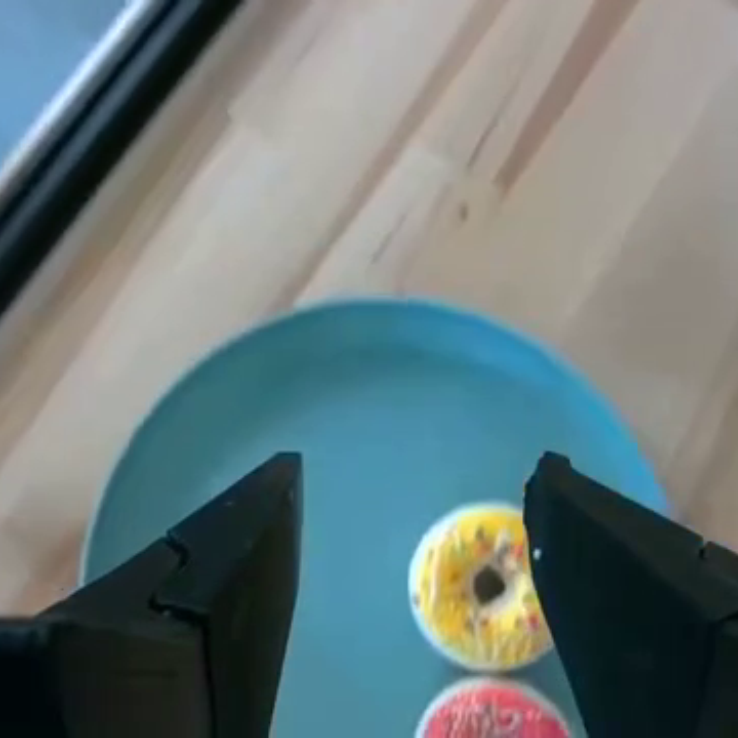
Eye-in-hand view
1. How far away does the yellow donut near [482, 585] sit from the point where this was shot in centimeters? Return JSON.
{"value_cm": 20.0}
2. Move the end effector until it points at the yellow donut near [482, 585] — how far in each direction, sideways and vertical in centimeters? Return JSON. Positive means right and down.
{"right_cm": 2.6, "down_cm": 7.3}
